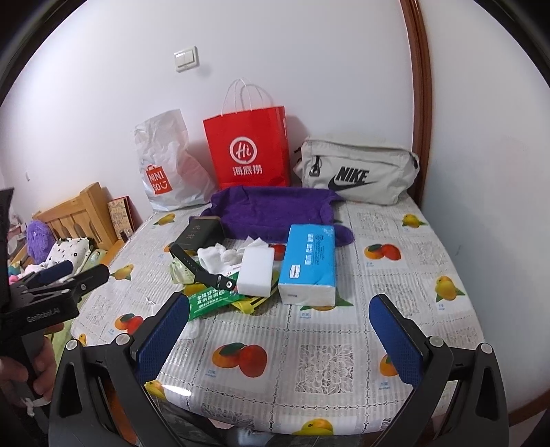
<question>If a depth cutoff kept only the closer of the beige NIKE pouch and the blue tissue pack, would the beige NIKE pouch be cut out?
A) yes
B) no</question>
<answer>A)</answer>
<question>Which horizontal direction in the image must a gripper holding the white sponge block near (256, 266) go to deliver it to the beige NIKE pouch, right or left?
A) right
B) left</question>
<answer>A)</answer>
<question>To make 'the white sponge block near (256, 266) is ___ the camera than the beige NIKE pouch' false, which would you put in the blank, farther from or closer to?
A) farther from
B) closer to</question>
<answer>A)</answer>
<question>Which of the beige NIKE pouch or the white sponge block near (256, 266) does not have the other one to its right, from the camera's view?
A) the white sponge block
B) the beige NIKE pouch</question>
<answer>B)</answer>
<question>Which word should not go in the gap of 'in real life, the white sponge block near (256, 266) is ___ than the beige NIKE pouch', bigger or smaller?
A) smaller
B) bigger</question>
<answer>B)</answer>
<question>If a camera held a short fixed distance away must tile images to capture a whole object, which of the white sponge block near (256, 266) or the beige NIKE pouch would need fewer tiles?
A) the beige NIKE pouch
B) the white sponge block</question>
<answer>B)</answer>
